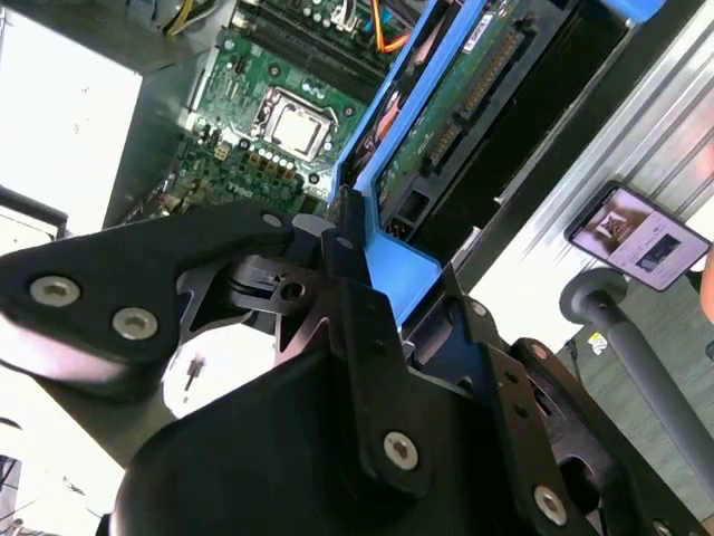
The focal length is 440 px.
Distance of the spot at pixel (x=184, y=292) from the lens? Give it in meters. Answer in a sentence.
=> In this image, the depth of the spot at pixel (x=184, y=292) is roughly 0.088 m.
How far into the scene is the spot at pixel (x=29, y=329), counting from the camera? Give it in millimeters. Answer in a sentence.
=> The spot at pixel (x=29, y=329) lies at roughly 58 mm from the camera.
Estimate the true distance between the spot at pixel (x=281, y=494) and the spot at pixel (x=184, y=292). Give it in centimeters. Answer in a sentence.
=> In the real scene, the spot at pixel (x=281, y=494) and the spot at pixel (x=184, y=292) are separated by 4.6 cm, point to point.
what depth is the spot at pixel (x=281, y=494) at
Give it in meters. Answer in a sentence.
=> Looking through the camera, the spot at pixel (x=281, y=494) is about 0.058 m away.
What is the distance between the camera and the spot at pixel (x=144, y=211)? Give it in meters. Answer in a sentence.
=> The spot at pixel (x=144, y=211) sits 0.393 m from the camera.
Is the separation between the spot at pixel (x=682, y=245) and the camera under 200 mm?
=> No.
